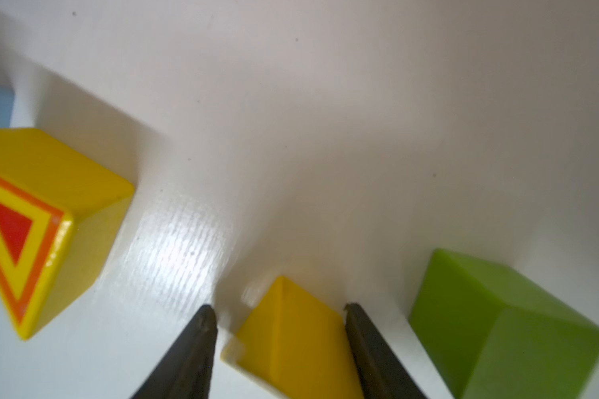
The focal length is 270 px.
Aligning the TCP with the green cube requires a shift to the right.
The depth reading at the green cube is 2.8 inches.
